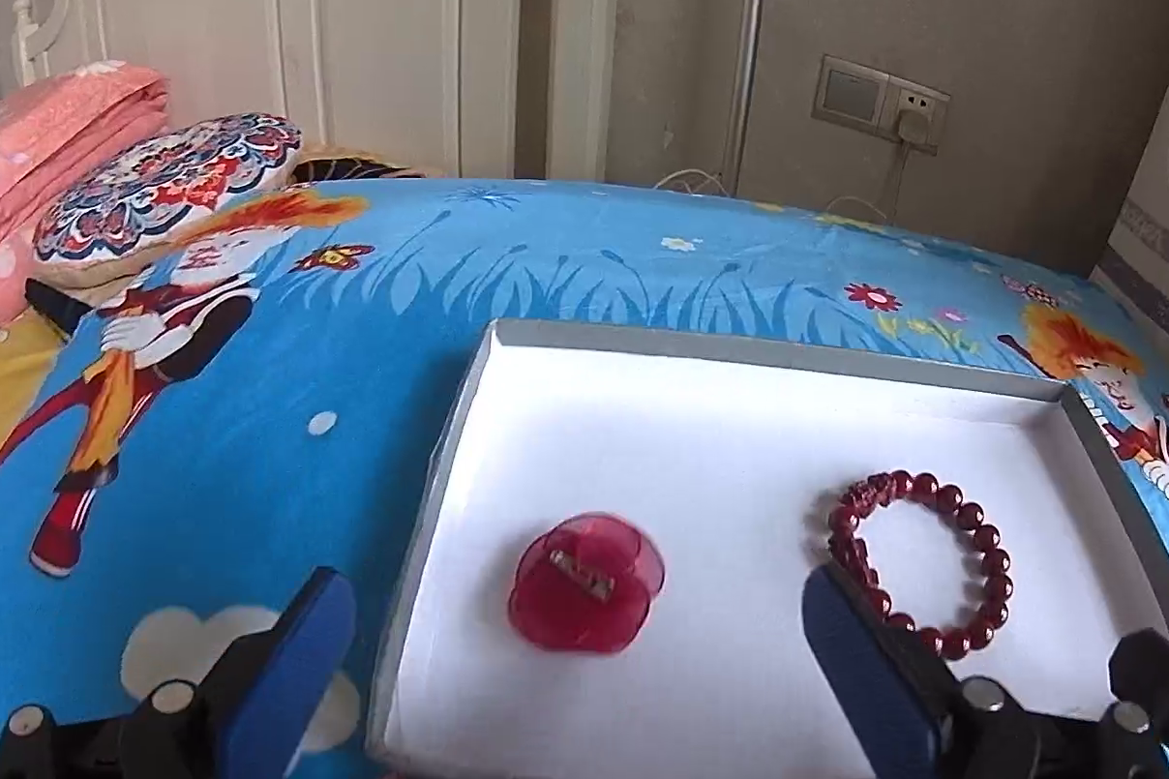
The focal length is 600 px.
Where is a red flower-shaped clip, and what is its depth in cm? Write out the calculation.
Location: (585, 584)
Opposite edges: (521, 555), (648, 615)
Span in pixels = √((648 − 521)² + (615 − 555)²) = 140 px
Actual span ≈ 3.9 cm
Depth = focal length × actual span / span in pixels = 600 × 3.9 / 140 = 16.7 cm
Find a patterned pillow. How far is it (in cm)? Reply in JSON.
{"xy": [174, 183], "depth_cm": 47.8}
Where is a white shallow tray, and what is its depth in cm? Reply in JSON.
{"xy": [677, 704], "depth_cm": 15.2}
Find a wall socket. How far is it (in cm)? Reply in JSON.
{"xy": [882, 99], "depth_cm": 59.9}
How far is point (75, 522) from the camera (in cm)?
17.8
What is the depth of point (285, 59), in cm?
71.9
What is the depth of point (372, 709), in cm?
11.7
